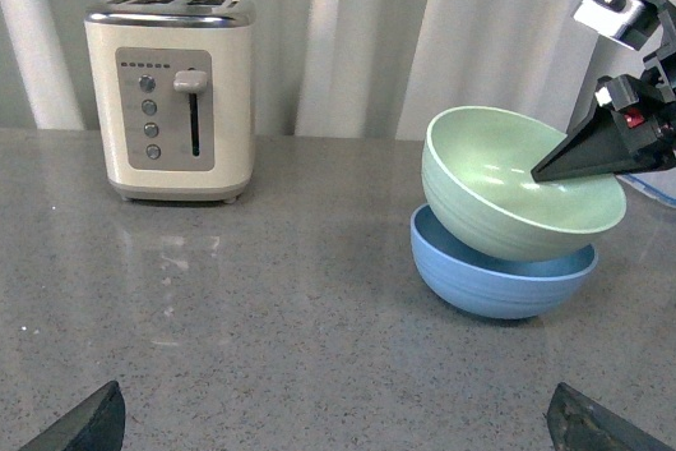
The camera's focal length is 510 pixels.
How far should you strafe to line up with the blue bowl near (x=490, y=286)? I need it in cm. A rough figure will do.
13 centimetres right

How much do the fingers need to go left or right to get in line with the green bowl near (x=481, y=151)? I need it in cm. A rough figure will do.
15 centimetres right

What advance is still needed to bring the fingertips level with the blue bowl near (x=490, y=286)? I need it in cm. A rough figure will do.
roughly 21 centimetres

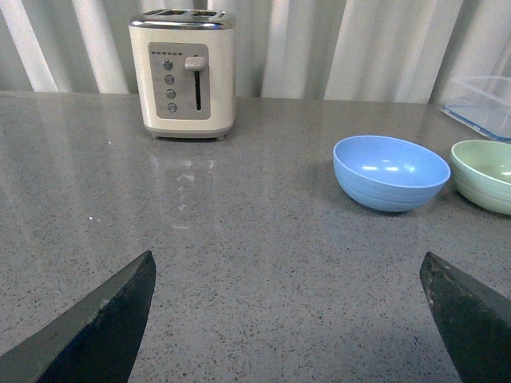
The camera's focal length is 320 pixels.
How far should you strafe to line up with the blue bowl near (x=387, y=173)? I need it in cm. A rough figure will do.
17 centimetres right

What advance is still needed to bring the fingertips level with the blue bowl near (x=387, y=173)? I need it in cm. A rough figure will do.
roughly 30 centimetres

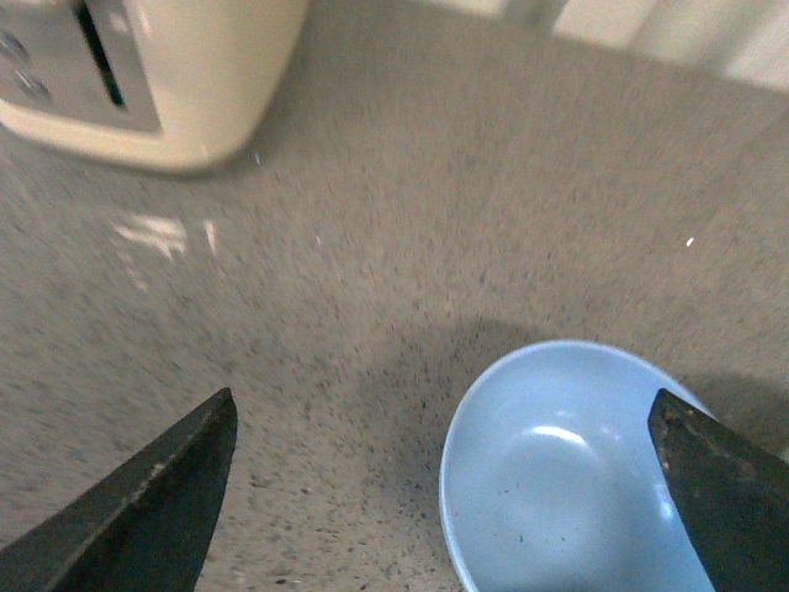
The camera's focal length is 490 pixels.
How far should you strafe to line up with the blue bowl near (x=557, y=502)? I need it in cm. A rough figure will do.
7 centimetres right

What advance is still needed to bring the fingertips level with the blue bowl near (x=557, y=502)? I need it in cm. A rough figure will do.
roughly 7 centimetres

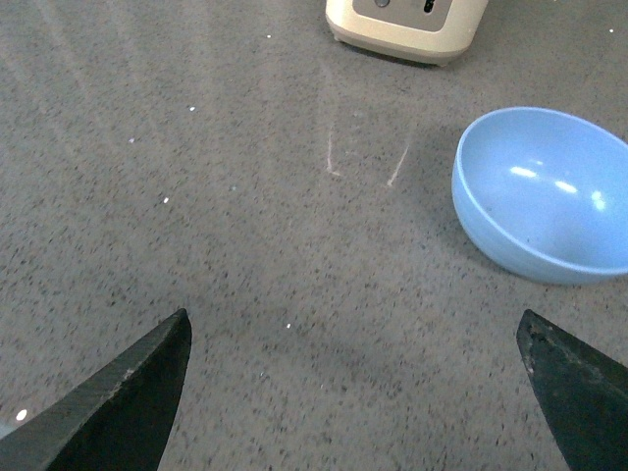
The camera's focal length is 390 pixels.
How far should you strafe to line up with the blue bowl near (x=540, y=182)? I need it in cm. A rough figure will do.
17 centimetres right

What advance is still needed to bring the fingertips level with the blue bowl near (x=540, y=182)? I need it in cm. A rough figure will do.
roughly 21 centimetres

